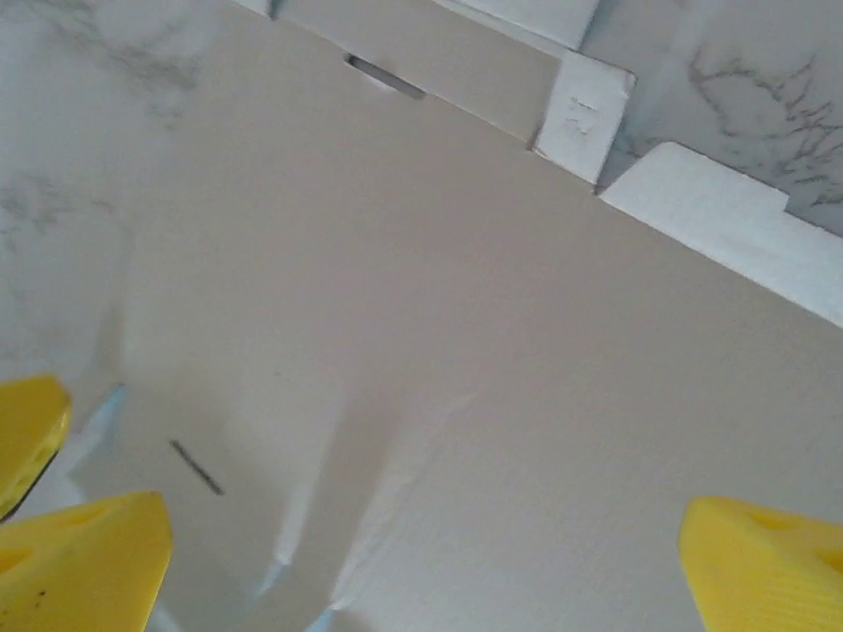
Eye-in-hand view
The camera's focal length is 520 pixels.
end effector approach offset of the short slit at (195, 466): 127mm
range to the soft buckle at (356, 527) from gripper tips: 126mm
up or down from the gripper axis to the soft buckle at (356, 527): Down
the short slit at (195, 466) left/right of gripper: Left
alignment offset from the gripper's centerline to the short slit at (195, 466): 111mm to the left, 97mm down
